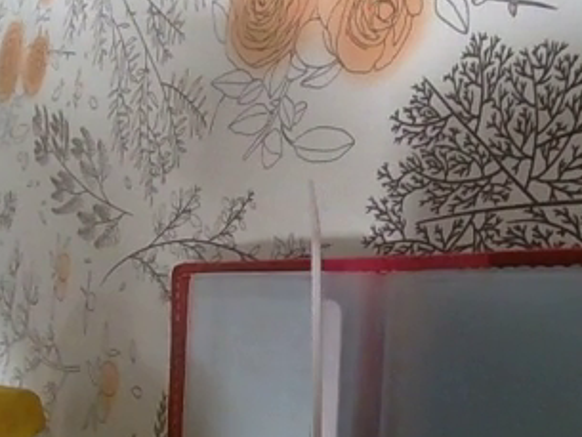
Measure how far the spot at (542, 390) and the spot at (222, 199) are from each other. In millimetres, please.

112mm

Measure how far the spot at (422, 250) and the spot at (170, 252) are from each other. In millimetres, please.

97mm

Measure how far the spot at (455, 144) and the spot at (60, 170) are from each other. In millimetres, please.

197mm

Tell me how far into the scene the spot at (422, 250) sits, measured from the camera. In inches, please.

5.6in

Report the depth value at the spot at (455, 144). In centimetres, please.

13.9cm

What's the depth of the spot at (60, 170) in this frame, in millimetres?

294mm

